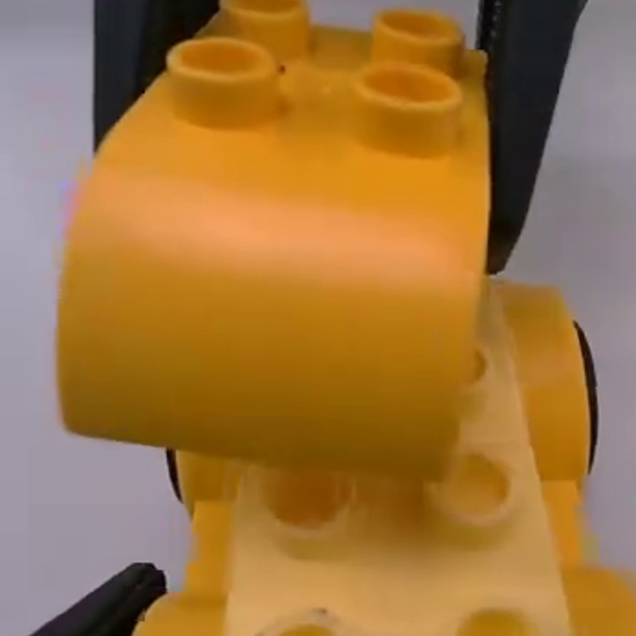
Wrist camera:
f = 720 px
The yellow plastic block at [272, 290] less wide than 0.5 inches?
no
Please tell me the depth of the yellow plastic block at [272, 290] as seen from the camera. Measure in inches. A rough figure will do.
2 inches
